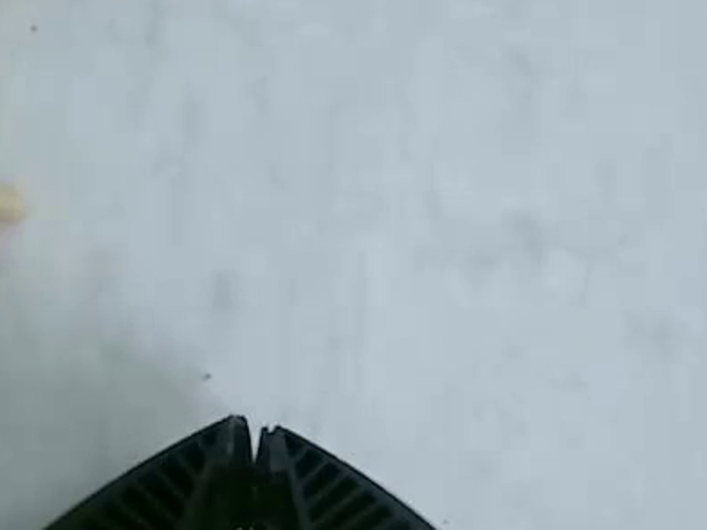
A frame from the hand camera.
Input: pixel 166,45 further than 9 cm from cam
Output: yes
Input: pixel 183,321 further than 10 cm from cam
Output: yes
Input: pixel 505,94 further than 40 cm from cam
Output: no
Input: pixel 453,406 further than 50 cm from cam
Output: no
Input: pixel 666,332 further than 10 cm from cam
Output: yes
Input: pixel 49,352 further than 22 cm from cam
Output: no
